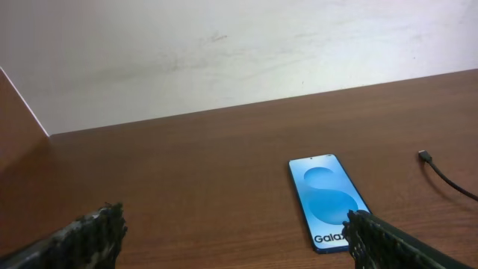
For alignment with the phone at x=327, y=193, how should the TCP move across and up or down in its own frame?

right 114 mm / down 134 mm

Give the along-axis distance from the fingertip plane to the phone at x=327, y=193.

177 mm

